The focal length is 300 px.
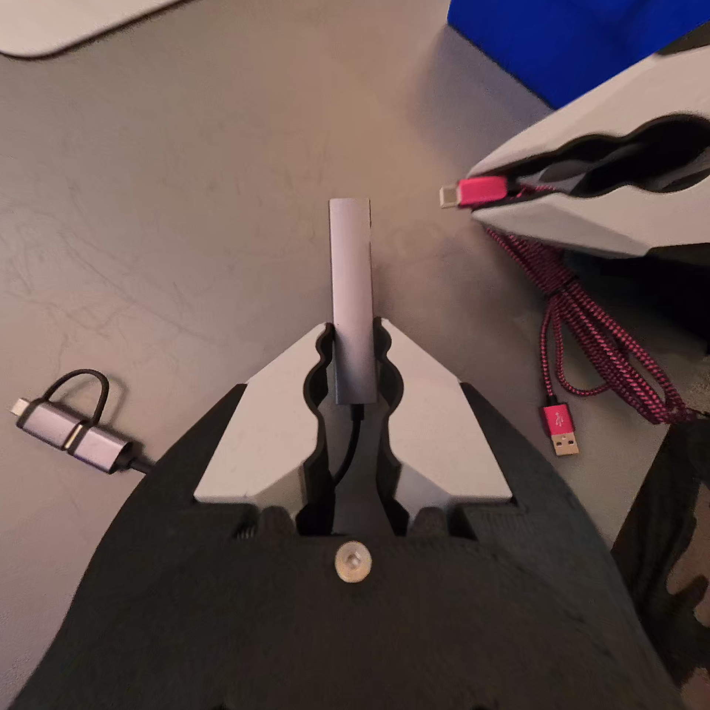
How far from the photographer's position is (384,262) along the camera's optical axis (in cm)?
19.8

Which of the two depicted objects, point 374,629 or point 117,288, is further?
point 117,288

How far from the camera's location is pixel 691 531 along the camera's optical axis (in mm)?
233

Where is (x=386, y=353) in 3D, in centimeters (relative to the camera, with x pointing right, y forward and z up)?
(1.2, 10.9, 0.1)

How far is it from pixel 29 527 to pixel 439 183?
308 mm

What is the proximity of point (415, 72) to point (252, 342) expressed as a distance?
266mm

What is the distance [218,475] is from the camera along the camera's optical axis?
0.219ft

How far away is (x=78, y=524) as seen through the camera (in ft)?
0.454

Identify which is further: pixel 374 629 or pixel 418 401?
pixel 418 401

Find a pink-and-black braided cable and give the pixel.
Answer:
(599,345)

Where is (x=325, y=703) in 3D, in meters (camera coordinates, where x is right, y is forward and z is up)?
(-0.004, 0.036, -0.043)

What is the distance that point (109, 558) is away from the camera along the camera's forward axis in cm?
5.3

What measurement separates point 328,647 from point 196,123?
0.282 meters

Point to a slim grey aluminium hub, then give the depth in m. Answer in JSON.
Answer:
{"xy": [351, 269], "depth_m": 0.149}

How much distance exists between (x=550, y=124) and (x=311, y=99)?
0.192 metres

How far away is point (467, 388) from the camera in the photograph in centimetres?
9.2

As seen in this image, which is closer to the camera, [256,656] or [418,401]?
[256,656]

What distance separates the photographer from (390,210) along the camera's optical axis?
210mm

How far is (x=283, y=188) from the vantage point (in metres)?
0.203

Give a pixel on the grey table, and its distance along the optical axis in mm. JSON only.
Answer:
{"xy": [173, 211], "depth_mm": 187}
